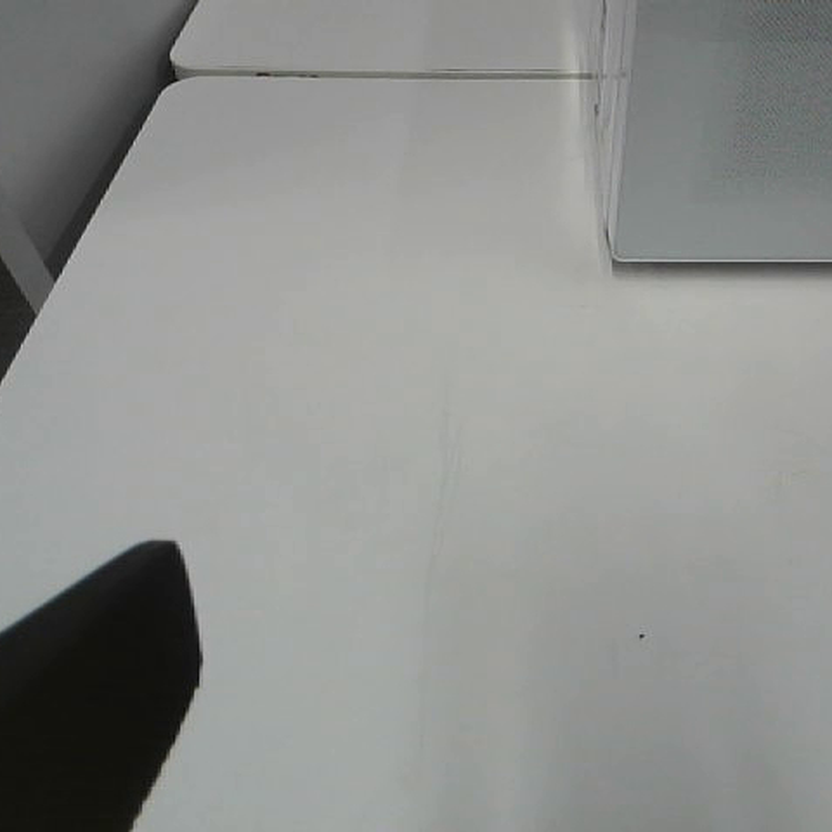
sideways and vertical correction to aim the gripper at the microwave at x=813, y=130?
Right 15.1 centimeters, then up 3.3 centimeters

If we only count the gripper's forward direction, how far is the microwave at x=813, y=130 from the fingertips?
Around 36.9 centimeters

